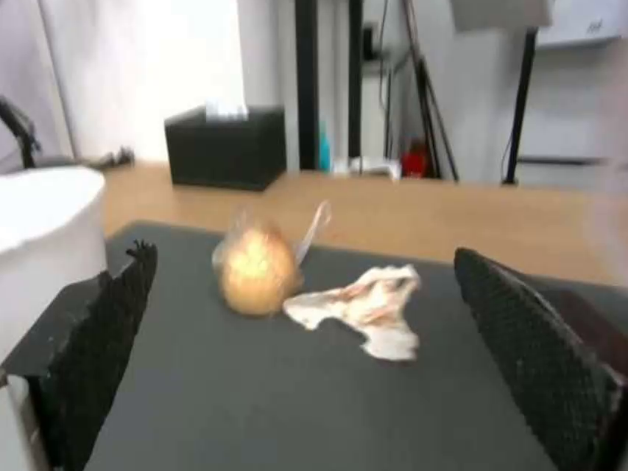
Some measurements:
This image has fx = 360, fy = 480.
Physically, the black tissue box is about 22.8 centimeters in length.
